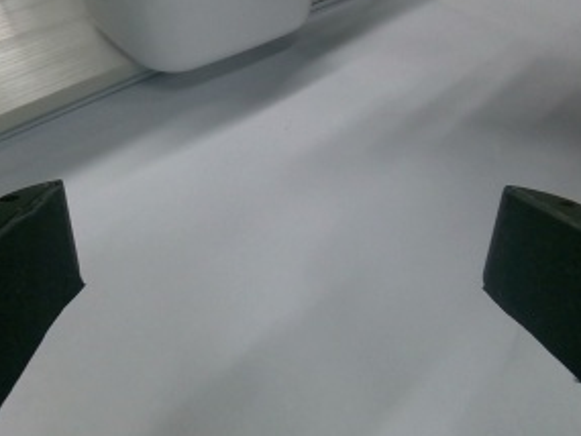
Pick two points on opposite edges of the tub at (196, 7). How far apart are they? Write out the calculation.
True size ≈ 12.2 cm
Edges: (94, 20), (304, 20)
Size in pixels = 304 - 94 = 210 px
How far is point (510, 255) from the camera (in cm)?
8.9
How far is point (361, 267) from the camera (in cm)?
18.2
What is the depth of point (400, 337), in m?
0.163
